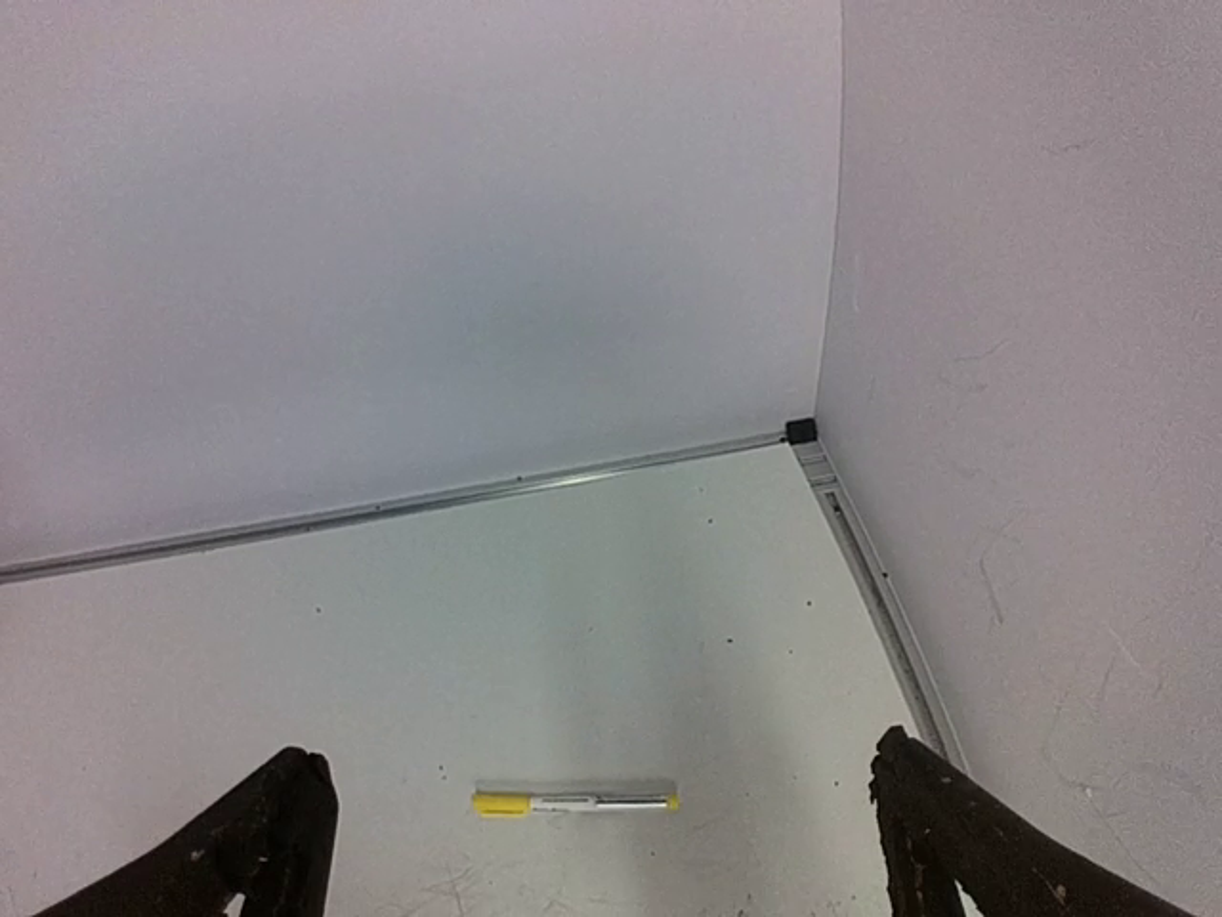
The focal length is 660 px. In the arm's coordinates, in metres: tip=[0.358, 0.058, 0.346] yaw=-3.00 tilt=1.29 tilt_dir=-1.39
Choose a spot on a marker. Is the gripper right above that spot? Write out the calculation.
Marker: pixel (573, 803)
Going straight down, the gripper lands: below the image
Gap right in the image ~ -0.063 m
Gap up in the image ~ 0.109 m
Image right, in the arm's axes = (cos(yaw), sin(yaw)) = (cos(-3.00), sin(-3.00)) = (-0.990, -0.141)
Image up, in the arm's axes = (-sin(yaw), cos(yaw)) = (0.141, -0.990)
Move = gap right * image right + gap up * image up = -0.063 * (-0.990, -0.141) + 0.109 * (0.141, -0.990) = (0.078, -0.099) m
Goal = tip + move = (0.358, 0.058) + (0.078, -0.099) = (0.436, -0.041) m
Distance to move = sqrt(0.078**2 + (-0.099)**2) = 0.126 m
Lined up (within 0.02 m)? 0.126 >= 0.02, so no
